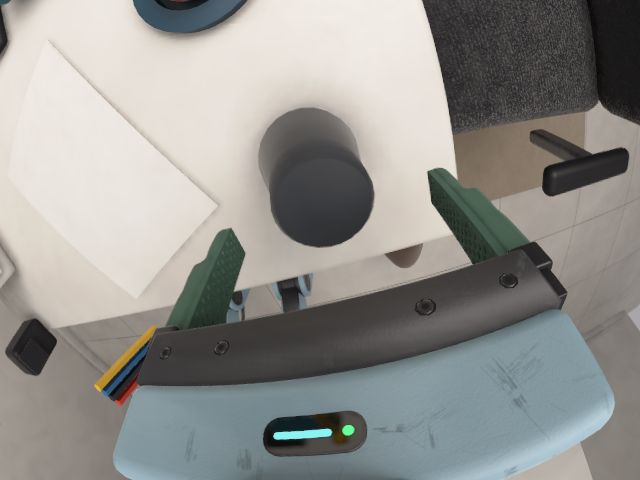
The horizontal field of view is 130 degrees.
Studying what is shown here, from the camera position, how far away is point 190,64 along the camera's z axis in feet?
0.625

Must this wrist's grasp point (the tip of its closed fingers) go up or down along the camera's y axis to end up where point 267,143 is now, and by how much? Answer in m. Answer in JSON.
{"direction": "up", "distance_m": 0.055}

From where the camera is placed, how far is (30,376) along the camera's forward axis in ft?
4.066

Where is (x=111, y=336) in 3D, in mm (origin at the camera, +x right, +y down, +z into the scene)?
(-1663, 770, 1739)

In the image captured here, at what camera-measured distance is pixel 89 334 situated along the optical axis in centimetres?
176.0

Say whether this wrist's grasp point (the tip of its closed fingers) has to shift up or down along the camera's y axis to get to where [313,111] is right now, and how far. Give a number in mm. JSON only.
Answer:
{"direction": "up", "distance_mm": 83}

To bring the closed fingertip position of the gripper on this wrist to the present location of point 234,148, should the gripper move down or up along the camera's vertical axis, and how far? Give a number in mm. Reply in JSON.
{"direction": "up", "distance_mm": 68}

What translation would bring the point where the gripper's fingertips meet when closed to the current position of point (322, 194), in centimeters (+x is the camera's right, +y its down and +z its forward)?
(-0.4, -0.9, -1.2)

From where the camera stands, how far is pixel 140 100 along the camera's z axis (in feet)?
0.667

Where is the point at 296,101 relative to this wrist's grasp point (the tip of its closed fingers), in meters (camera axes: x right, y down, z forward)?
(-0.025, -0.101, 0.063)

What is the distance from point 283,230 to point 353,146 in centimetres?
7.5

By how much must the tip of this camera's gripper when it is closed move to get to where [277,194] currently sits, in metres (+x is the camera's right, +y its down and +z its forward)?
(-0.026, -0.008, -0.015)

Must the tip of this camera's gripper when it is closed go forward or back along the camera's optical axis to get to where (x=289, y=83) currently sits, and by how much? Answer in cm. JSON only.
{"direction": "forward", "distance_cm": 5.4}

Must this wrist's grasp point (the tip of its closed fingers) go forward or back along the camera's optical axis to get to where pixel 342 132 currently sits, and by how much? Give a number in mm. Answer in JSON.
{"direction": "forward", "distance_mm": 29}

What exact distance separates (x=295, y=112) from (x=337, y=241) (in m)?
0.112

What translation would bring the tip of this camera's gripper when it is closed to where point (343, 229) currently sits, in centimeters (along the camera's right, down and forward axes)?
(0.7, 0.8, 0.0)

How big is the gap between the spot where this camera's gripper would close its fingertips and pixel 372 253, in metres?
0.164

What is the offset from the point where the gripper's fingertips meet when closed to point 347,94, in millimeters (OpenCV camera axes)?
(17, -106, 60)

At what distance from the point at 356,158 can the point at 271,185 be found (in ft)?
0.154

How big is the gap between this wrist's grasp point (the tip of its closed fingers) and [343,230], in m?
0.011
